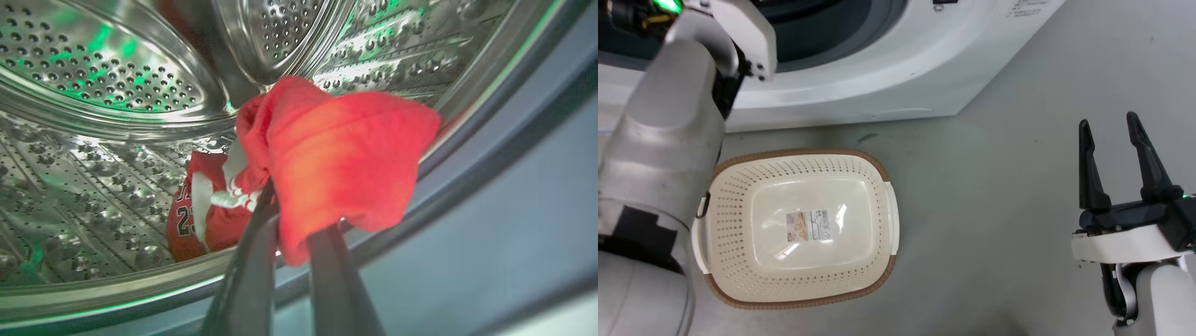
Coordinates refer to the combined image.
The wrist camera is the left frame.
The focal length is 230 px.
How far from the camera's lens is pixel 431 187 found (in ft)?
0.465

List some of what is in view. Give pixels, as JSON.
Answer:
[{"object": "jersey", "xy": [187, 219]}, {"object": "red garment", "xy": [356, 168]}]

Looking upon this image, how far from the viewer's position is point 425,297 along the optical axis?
12.2 cm

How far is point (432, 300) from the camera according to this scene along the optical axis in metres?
0.119

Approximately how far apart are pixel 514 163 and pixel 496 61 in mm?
61

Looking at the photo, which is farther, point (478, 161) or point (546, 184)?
point (478, 161)

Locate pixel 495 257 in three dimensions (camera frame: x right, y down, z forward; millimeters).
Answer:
(98, 47, 110)

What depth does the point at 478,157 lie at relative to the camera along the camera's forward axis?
124mm

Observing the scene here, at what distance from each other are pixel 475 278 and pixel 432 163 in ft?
0.219

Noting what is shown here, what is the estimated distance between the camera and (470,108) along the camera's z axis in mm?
133

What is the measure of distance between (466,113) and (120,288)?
0.234 meters

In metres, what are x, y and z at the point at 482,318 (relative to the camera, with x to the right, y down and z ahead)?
(0.090, 0.076, 0.106)

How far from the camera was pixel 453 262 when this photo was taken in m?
0.122

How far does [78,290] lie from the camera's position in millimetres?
126

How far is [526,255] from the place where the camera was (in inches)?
3.97

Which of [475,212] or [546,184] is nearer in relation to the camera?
[546,184]

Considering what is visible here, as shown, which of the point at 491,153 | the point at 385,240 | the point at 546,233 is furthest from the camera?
the point at 385,240

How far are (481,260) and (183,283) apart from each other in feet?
0.575
